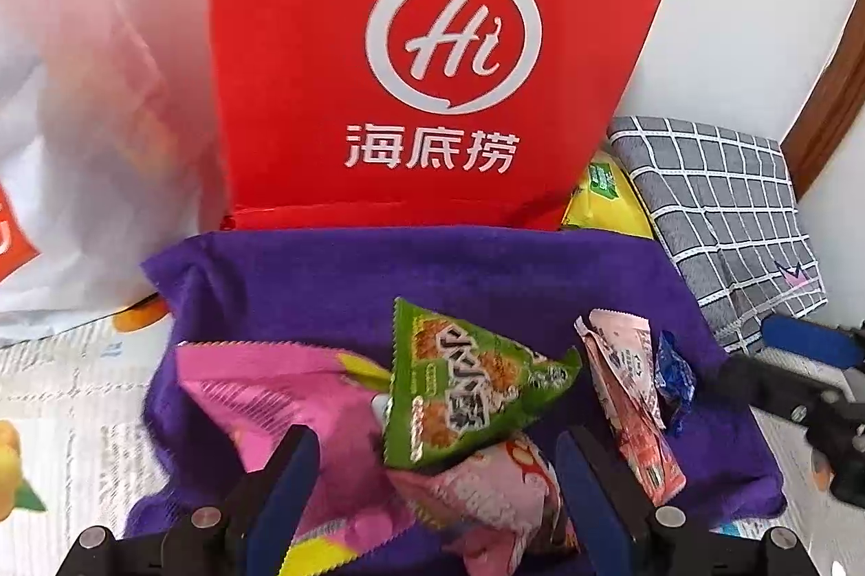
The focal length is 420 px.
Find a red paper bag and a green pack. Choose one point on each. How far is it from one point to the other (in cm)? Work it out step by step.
Red paper bag: pixel (431, 24), depth ≈ 15.6 cm
Green pack: pixel (465, 384), depth ≈ 16.6 cm
Difference across the image ≈ 15.9 cm
Depth difference = 16.6 - 15.6 = 1.0 cm
Distance = √(difference across the image² + depth difference²) = √(15.9² + 1.0²) = 15.9 cm
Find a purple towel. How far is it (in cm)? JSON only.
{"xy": [324, 288], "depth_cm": 24.8}
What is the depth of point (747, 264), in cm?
32.8
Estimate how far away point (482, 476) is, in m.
0.14
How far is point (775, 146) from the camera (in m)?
0.39
